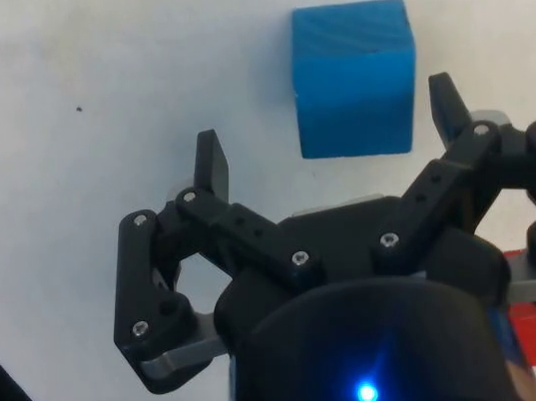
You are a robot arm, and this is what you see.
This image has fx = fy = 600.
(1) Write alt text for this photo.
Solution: A black robot gripper with open fingers reaches toward a blue block on a white surface.
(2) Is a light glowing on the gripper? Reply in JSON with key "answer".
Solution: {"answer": "yes"}
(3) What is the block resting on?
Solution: The block is resting on a white surface.
(4) Exceeds 0.087 m in width: the blue cube at pixel (x=353, y=78)? Write 1 for yes and 0 for no.
Solution: 0
